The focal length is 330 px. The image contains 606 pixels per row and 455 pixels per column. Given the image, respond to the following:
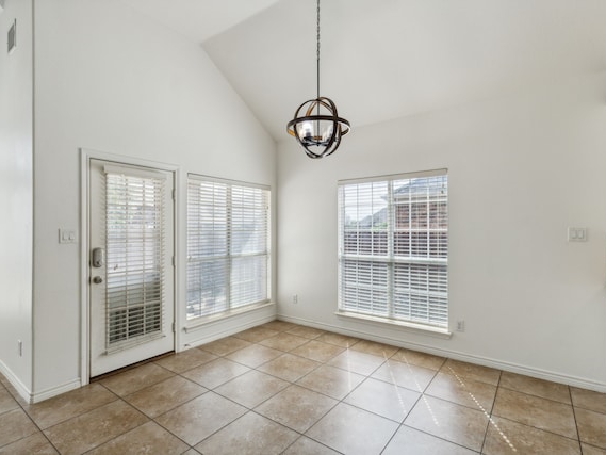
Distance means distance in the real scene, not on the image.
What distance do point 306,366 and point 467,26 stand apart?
345 cm

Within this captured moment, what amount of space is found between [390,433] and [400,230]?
7.16ft

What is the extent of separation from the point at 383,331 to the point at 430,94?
2.74 m

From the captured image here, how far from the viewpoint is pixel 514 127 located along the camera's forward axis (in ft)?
10.2

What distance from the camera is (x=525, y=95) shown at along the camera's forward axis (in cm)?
306

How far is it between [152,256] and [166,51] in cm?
219

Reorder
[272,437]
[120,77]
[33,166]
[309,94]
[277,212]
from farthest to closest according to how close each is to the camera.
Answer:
[277,212] > [309,94] > [120,77] > [33,166] > [272,437]

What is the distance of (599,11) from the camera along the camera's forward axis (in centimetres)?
239

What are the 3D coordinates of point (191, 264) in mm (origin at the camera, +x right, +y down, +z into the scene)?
(-1302, 435, 3916)

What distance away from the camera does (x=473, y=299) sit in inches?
133

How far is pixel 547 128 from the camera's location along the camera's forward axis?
117 inches

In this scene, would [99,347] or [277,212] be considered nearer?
[99,347]

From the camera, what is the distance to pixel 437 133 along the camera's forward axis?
11.7ft

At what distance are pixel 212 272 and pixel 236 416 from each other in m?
1.98

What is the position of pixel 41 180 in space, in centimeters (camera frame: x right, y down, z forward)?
(-212, -38, 275)

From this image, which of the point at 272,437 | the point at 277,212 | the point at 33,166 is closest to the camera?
the point at 272,437

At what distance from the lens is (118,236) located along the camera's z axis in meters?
3.23

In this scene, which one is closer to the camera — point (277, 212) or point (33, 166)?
point (33, 166)

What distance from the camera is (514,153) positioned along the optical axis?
3116 mm

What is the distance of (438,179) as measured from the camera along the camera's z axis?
3.60m

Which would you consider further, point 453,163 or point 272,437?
point 453,163

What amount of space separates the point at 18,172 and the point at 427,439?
3898 mm

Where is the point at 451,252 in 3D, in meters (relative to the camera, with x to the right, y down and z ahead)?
(1.58, 0.26, 3.50)
